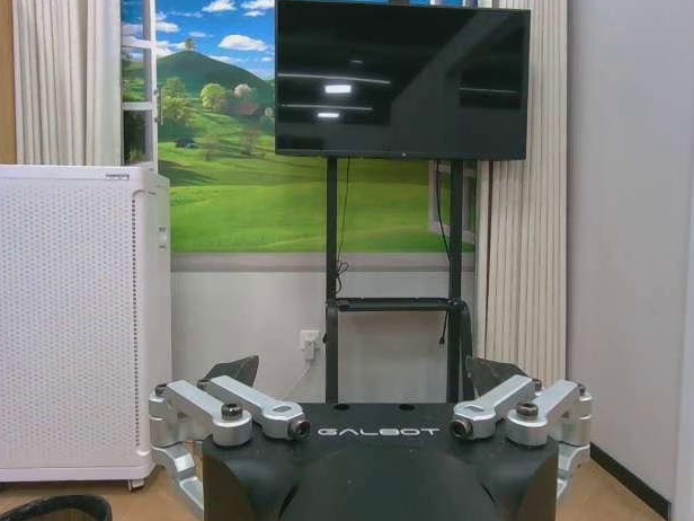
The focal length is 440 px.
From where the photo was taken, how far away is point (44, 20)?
165.0 cm

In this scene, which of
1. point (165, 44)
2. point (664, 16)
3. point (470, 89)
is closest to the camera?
point (664, 16)

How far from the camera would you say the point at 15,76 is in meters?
1.642

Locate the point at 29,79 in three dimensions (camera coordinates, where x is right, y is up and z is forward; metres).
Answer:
(-1.204, 0.688, 1.654)

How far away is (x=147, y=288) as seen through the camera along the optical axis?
1.402 m

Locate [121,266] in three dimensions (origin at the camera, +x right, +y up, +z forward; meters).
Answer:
(-0.704, -0.020, 1.362)

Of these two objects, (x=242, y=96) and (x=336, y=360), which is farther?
(x=242, y=96)

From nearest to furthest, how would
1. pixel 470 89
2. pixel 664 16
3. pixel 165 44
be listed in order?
pixel 664 16, pixel 470 89, pixel 165 44

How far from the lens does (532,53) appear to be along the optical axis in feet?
5.817

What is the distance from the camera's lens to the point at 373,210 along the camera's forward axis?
1912 mm

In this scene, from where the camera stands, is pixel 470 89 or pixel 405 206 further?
pixel 405 206

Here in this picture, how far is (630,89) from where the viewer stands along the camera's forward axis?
1497mm

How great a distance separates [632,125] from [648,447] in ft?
3.479

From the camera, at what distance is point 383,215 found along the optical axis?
191.6 cm

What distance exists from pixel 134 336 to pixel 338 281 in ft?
2.499

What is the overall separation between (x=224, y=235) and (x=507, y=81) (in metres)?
1.285

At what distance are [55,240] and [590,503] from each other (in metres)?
1.892

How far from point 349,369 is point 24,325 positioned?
121.8cm

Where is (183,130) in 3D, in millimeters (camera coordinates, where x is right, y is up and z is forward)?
(-690, 547, 1848)

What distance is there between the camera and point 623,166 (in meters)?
1.530

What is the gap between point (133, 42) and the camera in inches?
71.39

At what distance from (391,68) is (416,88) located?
0.387 ft

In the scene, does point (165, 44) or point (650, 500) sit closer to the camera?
point (650, 500)
